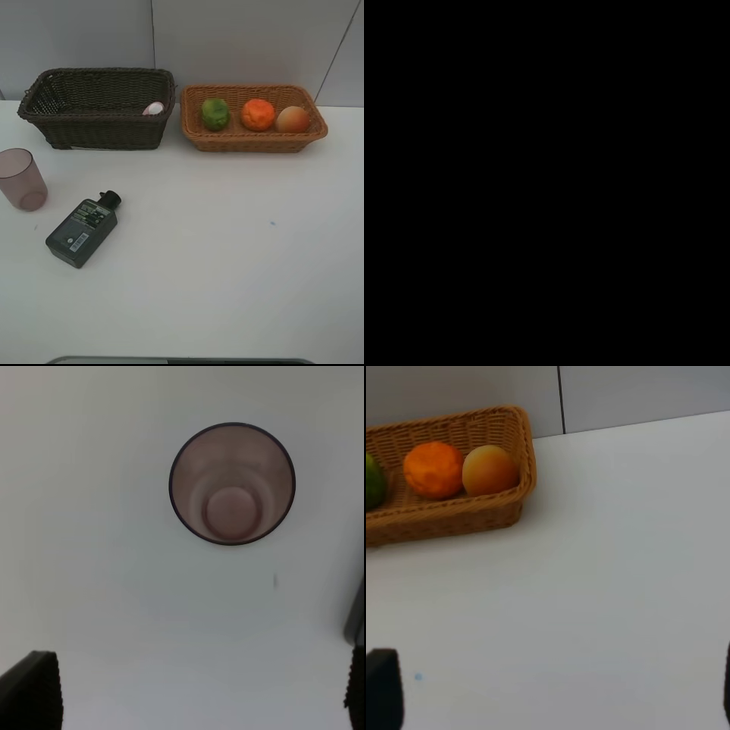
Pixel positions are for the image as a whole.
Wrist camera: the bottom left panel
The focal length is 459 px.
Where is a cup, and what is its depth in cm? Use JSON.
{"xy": [233, 482], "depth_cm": 35.2}
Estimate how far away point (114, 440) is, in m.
0.36
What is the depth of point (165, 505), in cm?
35.5
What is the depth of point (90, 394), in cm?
36.3
